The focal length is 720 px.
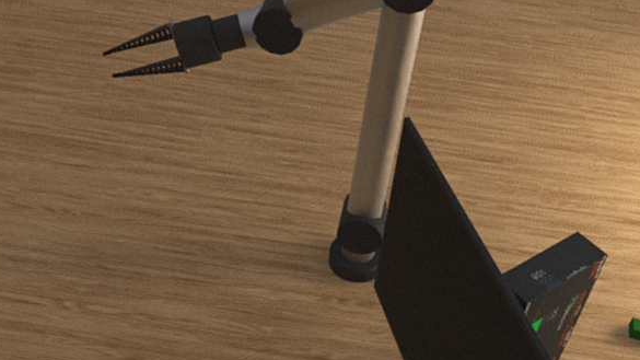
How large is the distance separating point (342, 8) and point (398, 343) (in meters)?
0.524

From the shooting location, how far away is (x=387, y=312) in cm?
114.9

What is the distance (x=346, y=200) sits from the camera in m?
1.366

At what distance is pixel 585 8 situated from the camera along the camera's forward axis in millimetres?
2413

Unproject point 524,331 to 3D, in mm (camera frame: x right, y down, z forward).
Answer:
(207, 153, 721)

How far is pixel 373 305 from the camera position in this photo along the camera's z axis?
1.349m

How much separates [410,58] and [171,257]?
62.6 centimetres

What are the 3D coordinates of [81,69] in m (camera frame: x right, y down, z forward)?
(-0.616, -0.286, 1.884)

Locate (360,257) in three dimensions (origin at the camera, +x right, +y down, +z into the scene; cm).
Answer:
(7.8, 14.8, 137.2)

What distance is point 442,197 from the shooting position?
2.904ft

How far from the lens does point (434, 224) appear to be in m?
0.919

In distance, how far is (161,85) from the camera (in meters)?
1.854

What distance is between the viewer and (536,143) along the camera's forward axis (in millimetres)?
1785

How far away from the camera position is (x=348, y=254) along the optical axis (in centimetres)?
137.8
